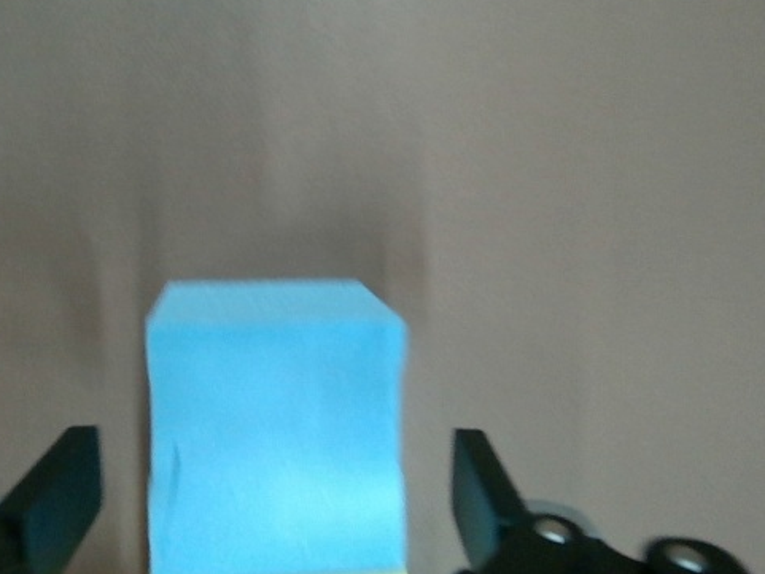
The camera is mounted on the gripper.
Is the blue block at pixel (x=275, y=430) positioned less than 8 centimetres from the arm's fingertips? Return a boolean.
True
